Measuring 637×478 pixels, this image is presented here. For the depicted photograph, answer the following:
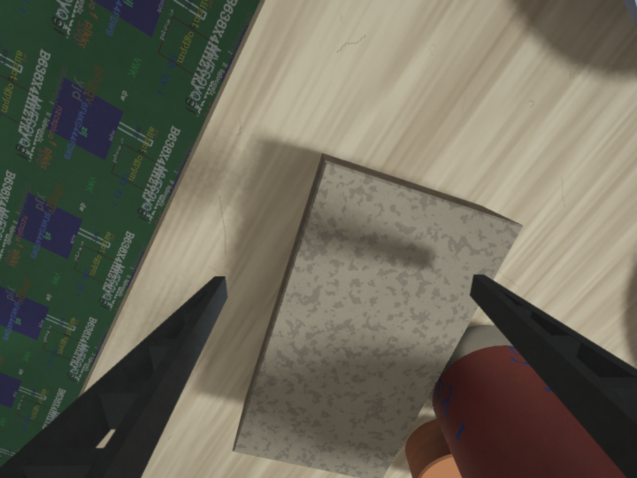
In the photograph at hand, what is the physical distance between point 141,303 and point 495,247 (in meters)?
0.145

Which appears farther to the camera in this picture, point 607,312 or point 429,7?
point 607,312

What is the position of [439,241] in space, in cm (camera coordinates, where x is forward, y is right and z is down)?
(10.4, 3.9, 0.1)

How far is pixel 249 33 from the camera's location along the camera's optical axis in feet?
0.359

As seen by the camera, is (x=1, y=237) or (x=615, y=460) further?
(x=1, y=237)

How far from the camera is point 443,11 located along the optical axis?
0.108 meters

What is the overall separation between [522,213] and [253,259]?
11.4 centimetres

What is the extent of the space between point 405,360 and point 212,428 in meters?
0.116

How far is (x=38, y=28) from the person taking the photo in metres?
0.732

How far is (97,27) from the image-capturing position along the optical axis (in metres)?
0.733

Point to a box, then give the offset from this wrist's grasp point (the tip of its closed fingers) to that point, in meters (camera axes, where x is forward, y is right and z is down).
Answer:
(365, 318), offset (0.019, 0.008, 0.014)

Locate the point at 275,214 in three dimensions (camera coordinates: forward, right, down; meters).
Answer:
(0.131, -0.018, -0.010)

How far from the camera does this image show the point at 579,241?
0.137 metres

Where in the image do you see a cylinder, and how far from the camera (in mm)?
[430,453], 156 mm

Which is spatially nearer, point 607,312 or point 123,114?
point 607,312

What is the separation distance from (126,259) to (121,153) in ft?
0.993

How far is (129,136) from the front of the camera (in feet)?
2.669

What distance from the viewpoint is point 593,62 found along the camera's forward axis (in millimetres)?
114

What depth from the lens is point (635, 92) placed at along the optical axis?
0.385 feet
